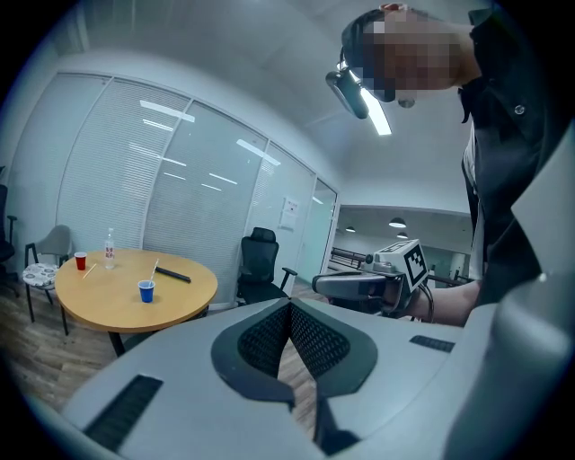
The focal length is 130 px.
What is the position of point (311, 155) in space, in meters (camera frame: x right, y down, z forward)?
(0.445, -1.363, 2.316)

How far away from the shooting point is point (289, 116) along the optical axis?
6.166ft

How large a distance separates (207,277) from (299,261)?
1.84 metres

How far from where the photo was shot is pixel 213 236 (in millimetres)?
1426

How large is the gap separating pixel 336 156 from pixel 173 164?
122.05 inches

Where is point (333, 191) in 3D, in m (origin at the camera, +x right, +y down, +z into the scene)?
(1.073, -0.862, 2.975)

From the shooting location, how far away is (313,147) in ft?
7.65

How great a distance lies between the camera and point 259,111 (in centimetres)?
154.5

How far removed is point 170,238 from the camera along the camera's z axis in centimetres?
112.4

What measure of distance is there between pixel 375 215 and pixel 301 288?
3.45m

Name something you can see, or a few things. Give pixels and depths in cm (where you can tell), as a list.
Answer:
- thin pale straw (154, 267)
- clear bottle (110, 250)
- red cup (81, 261)
- small blue cup (146, 290)
- round wooden table (189, 302): 51.1 cm

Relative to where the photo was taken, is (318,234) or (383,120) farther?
(318,234)

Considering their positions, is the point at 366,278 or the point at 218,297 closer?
the point at 366,278

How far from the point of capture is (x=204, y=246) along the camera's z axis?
1.37 m

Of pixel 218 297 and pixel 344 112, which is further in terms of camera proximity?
pixel 344 112

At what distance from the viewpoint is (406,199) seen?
2082 millimetres

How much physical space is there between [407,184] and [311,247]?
2345 mm

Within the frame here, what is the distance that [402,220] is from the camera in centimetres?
326.4
